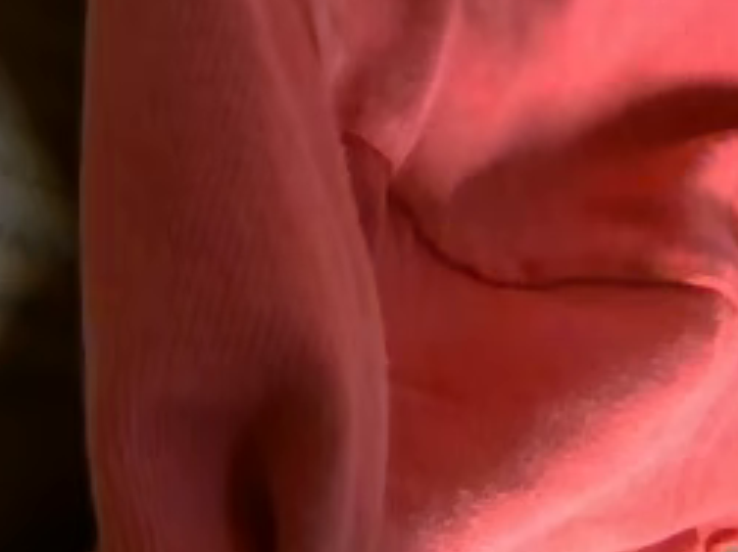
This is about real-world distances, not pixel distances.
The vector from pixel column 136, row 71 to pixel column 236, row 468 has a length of four centimetres.
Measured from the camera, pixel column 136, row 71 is ten centimetres away.
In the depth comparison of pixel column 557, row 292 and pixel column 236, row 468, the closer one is pixel column 236, row 468.
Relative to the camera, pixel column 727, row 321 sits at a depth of eighteen centimetres.
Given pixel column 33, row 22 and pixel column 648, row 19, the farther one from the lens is pixel column 648, row 19.
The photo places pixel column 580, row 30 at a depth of sixteen centimetres.
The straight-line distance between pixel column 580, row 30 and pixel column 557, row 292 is four centimetres.
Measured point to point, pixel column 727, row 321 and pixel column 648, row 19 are five centimetres apart.
